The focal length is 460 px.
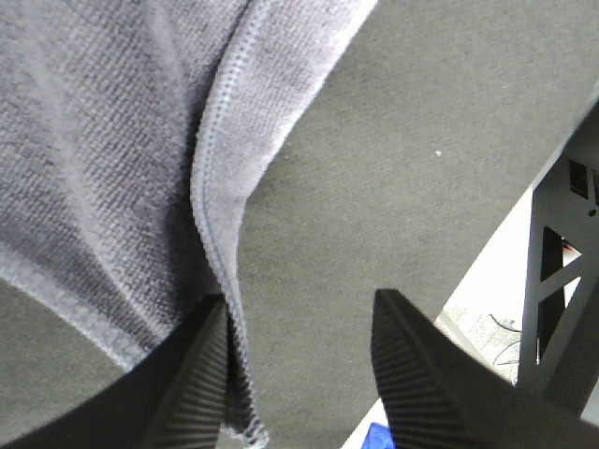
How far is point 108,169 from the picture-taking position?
0.118m

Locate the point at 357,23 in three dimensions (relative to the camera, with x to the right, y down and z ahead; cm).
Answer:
(1.7, -5.1, 13.0)

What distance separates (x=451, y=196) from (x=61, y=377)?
156 mm

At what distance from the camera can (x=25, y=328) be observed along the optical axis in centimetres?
14.6

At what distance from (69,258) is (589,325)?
0.343 meters

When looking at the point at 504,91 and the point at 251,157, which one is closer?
the point at 251,157

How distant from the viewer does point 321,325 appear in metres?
0.194

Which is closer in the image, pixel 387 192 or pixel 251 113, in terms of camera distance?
pixel 251 113

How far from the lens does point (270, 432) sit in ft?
0.725

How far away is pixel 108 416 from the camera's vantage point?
0.219 ft

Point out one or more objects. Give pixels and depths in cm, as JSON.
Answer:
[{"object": "towel", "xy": [94, 140], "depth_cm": 11.4}, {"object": "stitched hem", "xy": [201, 187], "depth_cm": 12.9}]

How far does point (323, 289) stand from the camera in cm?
18.4

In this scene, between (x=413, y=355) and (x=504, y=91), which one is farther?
(x=504, y=91)

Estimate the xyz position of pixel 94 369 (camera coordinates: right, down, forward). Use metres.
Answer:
(-0.071, 0.058, 0.164)

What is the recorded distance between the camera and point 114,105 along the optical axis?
11.2cm

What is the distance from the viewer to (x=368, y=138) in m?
0.154

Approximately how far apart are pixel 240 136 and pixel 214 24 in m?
0.029

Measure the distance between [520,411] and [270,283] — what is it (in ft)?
0.371
